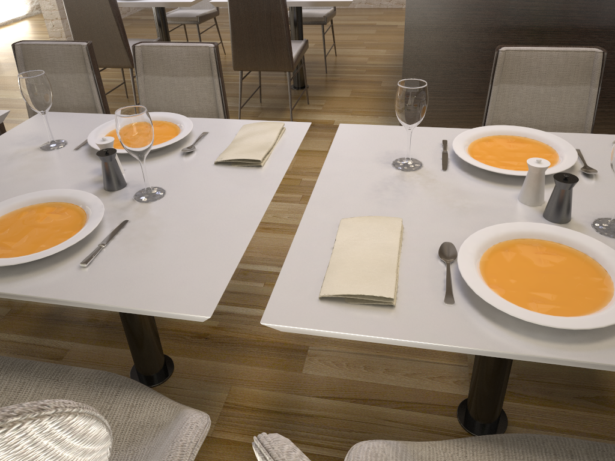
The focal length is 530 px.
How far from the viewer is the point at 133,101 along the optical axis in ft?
14.0

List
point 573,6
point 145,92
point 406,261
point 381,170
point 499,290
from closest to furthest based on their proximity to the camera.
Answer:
point 499,290 → point 406,261 → point 381,170 → point 145,92 → point 573,6

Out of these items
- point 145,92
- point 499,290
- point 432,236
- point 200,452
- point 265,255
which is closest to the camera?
point 499,290

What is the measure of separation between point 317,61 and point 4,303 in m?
3.61

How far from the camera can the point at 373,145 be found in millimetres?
1575

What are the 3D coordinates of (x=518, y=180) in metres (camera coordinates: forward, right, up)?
(1.36, 0.54, 0.07)

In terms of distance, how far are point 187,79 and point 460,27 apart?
5.07ft

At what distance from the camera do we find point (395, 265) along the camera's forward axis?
105cm

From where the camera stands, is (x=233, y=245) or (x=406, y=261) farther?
(x=233, y=245)

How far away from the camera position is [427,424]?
64.1 inches

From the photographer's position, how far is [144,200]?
4.41 feet

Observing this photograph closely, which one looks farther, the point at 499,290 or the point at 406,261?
the point at 406,261

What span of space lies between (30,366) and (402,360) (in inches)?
46.0

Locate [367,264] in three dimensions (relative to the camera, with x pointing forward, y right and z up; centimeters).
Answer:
(106, 12, -11)

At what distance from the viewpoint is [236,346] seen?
1.94 m

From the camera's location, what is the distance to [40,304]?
2.19m

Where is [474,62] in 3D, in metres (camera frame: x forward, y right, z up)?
(2.93, 0.92, 0.81)

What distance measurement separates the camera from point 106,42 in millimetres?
3587

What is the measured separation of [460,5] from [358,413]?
2146 millimetres

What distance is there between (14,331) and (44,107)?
0.97m

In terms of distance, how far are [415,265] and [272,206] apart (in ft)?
5.77

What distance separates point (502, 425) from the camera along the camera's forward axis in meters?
1.61

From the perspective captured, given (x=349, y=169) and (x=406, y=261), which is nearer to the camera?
(x=406, y=261)
